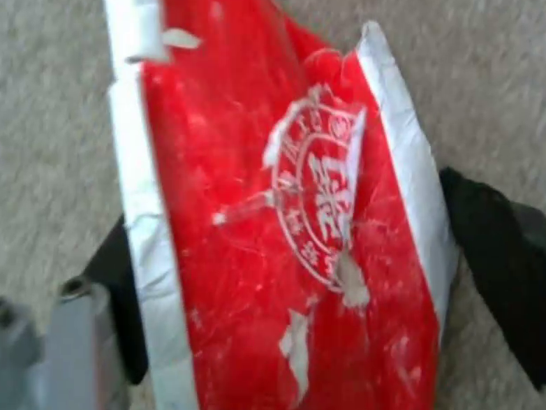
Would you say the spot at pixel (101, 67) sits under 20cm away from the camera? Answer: Yes
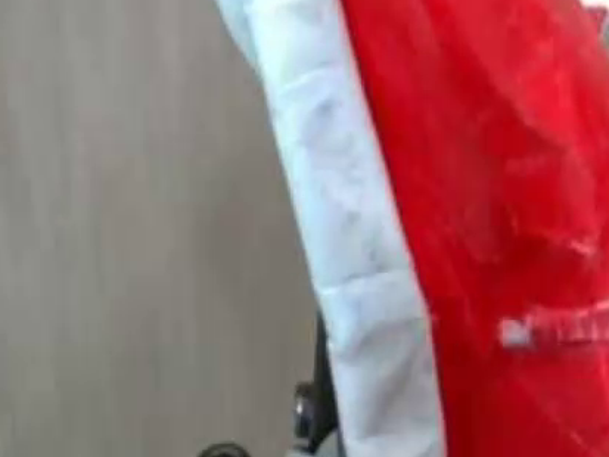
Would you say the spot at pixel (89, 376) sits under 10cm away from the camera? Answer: No
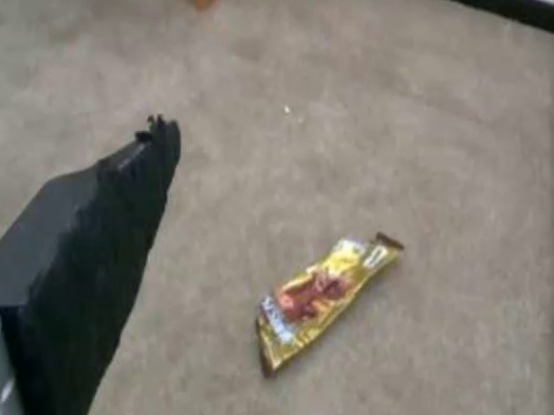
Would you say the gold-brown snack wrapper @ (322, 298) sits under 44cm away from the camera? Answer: No
